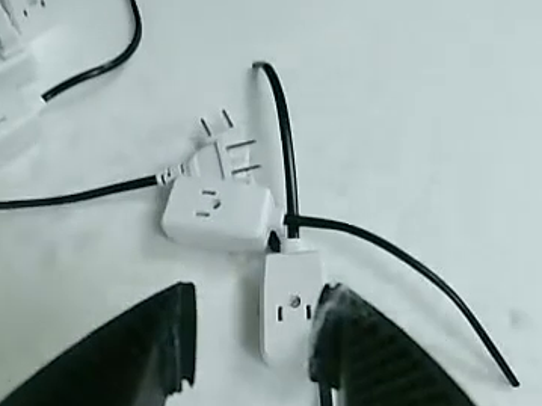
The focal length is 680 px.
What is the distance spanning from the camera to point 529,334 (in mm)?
296

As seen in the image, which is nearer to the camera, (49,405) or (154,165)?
(49,405)

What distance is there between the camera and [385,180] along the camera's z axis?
33.2 cm

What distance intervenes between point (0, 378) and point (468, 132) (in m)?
0.25

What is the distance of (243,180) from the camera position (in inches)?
12.74

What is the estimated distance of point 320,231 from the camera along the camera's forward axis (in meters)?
0.32

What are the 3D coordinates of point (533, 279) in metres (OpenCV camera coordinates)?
(0.113, 0.033, 0.307)

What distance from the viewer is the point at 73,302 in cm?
30.6

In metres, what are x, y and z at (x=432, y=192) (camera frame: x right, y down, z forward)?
(0.075, -0.005, 0.328)

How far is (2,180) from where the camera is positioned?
1.108 ft

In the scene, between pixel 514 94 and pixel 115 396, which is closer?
pixel 115 396

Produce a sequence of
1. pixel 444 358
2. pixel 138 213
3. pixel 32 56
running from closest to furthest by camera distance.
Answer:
pixel 444 358 → pixel 138 213 → pixel 32 56

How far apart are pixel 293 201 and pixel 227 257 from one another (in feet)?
0.13

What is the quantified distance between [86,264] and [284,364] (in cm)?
10.5

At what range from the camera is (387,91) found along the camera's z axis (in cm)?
35.7

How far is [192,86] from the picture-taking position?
36.2 cm

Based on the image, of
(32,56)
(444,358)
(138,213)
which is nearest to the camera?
(444,358)

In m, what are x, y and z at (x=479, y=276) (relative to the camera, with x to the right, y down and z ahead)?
(0.090, 0.032, 0.308)

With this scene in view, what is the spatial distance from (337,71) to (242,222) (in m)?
0.11

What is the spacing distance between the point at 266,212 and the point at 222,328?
0.180 ft

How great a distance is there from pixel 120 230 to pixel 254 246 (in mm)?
66

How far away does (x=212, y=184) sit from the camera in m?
0.31

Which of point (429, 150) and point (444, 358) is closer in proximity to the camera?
point (444, 358)
